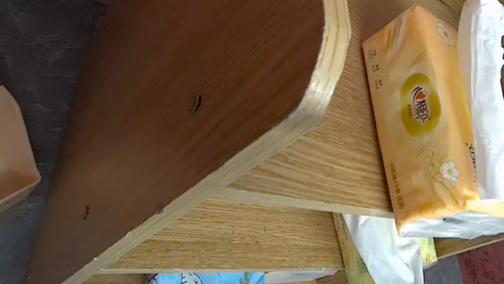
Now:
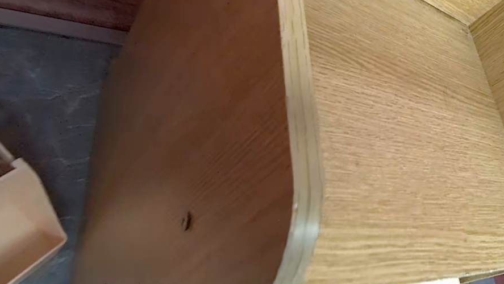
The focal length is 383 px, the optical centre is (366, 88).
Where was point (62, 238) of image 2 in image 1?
[35, 178]
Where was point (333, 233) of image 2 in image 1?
[331, 149]
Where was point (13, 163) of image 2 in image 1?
out of view
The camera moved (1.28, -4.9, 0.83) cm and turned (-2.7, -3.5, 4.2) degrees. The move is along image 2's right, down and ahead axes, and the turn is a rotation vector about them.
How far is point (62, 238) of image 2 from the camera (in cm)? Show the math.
Same point in image 1: (35, 178)
Lens distortion: small, but non-square pixels can throw off triangulation
Depth ~ 34.6 cm
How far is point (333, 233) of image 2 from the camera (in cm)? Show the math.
Same point in image 1: (331, 149)
Lens distortion: small, but non-square pixels can throw off triangulation
Depth ~ 20.0 cm
